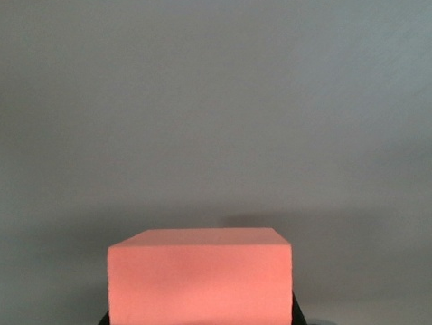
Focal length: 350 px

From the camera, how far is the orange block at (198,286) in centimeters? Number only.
11.4
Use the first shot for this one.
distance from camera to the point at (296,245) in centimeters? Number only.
21.2
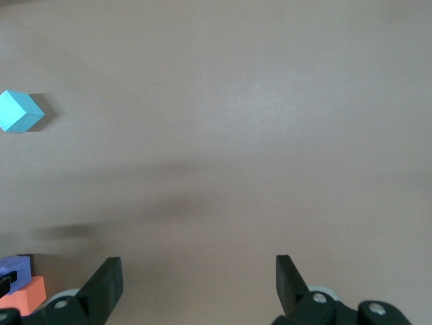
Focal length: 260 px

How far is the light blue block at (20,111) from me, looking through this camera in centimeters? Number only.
52.7
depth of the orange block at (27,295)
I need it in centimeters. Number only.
55.0
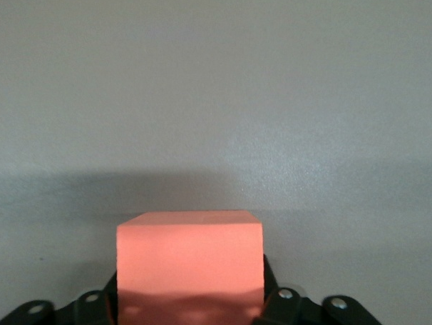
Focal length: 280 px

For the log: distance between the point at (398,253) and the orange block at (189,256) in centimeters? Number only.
14.2
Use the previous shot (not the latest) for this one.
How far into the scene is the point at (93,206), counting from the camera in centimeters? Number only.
61.5
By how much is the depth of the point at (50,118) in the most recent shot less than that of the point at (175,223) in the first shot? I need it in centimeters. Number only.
5.1
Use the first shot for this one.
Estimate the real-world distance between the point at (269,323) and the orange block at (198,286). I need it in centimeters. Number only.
2.6
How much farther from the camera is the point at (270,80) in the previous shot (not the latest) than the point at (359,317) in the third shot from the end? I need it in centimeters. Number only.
35.9
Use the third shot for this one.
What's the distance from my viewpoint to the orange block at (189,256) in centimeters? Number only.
11.3
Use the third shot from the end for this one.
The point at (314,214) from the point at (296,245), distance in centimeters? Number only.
2.2
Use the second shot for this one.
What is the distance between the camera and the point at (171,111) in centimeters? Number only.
58.1
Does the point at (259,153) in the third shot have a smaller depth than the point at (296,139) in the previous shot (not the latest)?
yes
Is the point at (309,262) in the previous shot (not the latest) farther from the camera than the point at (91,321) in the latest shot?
yes
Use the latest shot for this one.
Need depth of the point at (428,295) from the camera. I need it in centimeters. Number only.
17.2
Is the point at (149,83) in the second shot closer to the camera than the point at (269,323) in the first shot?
no
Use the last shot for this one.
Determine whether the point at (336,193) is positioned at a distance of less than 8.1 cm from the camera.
no
